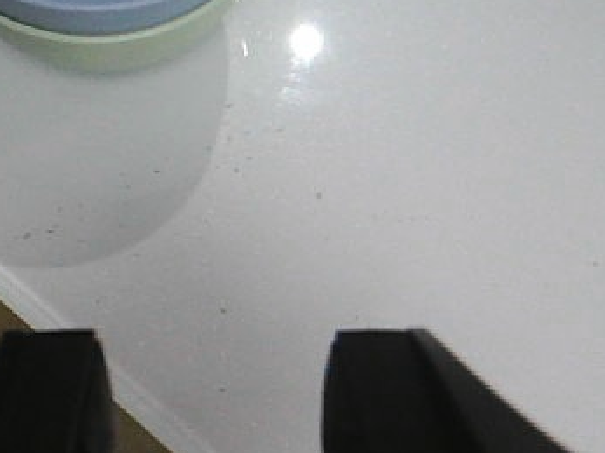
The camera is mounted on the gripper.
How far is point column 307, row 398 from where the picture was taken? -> 32.0 cm
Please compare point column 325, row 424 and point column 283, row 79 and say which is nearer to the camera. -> Point column 325, row 424
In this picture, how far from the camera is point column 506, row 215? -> 35.9 cm
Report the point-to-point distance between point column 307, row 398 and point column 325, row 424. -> 20.9 cm
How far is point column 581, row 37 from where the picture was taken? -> 39.6 cm
